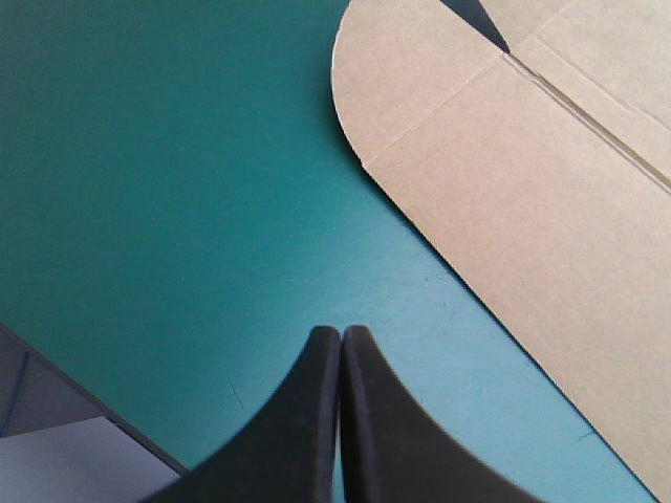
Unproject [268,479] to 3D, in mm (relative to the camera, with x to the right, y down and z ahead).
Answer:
(-8, 31, 63)

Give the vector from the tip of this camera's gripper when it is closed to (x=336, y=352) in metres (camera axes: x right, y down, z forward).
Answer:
(-0.001, -0.007, -0.019)

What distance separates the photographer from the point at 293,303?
246mm

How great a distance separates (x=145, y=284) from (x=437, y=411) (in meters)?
0.147

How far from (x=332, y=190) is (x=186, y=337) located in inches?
4.12

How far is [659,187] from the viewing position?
0.272m

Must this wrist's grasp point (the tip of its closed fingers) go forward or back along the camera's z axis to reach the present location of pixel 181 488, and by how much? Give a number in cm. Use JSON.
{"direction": "back", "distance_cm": 6.2}

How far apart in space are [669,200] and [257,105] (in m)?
0.227

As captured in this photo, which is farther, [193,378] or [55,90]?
[55,90]

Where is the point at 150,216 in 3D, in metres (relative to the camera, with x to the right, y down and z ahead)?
(-0.095, -0.005, 0.269)

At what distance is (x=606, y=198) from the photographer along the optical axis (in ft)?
0.877

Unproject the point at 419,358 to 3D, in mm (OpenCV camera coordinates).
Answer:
(39, 59, 233)

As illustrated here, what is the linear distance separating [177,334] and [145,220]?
65mm

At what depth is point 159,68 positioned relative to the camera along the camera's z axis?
318 mm

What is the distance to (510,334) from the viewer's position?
0.779 ft

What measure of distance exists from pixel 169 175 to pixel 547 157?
0.205 metres

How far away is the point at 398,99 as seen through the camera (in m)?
0.297

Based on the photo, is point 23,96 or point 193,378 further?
point 23,96

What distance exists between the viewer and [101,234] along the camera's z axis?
0.264 m

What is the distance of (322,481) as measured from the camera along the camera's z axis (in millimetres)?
63

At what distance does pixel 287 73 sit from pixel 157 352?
0.178 m

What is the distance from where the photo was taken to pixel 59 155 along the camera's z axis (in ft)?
0.944

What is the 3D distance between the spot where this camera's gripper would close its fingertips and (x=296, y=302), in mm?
126

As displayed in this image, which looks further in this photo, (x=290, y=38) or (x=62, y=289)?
(x=290, y=38)

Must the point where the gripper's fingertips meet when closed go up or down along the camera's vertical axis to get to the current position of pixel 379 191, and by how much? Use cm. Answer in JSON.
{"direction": "up", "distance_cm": 5.1}
